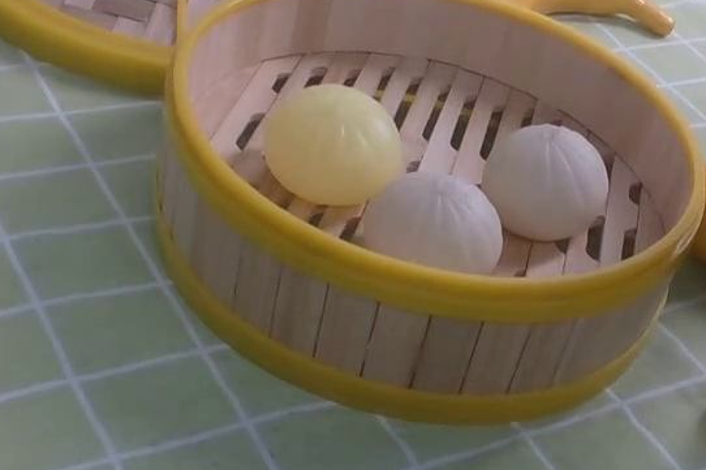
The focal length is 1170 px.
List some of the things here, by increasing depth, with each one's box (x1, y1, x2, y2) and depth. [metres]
white dumpling: [362, 172, 503, 273], 0.423 m
white dumpling: [482, 124, 610, 241], 0.469 m

